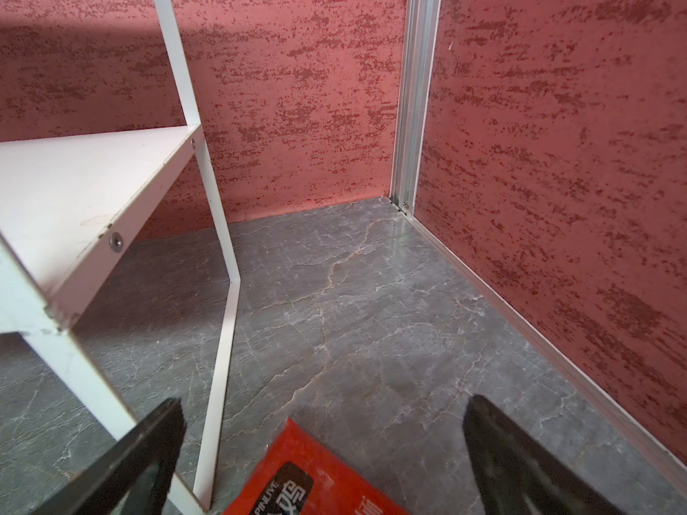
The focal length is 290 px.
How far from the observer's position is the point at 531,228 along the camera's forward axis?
12.67 inches

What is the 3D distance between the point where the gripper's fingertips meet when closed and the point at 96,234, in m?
0.098

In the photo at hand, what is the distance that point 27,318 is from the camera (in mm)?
72

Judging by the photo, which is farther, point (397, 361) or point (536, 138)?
point (536, 138)

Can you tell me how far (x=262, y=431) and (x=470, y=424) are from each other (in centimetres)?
16.2

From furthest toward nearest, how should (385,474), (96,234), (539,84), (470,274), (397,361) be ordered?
(470,274) > (539,84) > (397,361) > (385,474) > (96,234)

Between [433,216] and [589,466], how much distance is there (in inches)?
13.42

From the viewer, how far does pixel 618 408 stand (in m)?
0.279

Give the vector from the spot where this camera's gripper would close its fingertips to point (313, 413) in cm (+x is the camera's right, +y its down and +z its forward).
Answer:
(-1.4, 6.0, 12.0)

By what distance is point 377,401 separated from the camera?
0.224m

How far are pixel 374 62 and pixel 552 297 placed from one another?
0.358 meters

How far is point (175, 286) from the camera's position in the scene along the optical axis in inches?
12.64

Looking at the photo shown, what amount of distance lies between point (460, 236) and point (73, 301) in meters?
0.431

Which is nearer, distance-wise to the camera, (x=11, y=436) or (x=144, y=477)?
(x=144, y=477)

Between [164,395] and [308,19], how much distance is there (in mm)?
421

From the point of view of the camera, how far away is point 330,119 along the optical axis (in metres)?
0.433

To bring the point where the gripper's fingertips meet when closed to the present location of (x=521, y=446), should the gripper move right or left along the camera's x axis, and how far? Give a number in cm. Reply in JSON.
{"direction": "right", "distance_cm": 5.3}

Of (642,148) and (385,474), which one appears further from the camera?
(642,148)

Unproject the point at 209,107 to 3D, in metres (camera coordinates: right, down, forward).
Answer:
(-0.180, -0.187, 0.368)

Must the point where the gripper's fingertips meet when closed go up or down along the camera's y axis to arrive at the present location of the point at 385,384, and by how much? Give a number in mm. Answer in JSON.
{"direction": "down", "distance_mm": 46}

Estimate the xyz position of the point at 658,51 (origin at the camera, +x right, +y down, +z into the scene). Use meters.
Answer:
(0.207, -0.128, 0.207)

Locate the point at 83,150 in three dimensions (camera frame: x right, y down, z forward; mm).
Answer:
(-179, -69, 183)

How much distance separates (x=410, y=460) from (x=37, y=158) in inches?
12.06

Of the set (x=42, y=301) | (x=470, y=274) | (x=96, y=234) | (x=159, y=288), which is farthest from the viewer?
(x=470, y=274)

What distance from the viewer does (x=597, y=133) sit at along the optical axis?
0.249 metres

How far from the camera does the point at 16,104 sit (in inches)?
11.73

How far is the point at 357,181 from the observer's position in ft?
1.655
